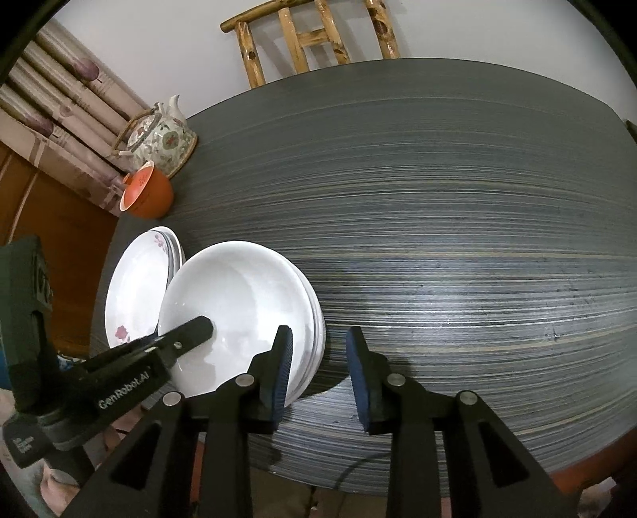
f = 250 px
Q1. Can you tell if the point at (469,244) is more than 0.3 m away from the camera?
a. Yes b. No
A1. b. No

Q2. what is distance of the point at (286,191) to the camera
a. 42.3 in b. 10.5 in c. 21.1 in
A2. b. 10.5 in

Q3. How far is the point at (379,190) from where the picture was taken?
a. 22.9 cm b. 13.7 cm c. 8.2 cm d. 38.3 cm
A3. a. 22.9 cm

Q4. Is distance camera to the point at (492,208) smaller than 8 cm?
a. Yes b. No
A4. b. No

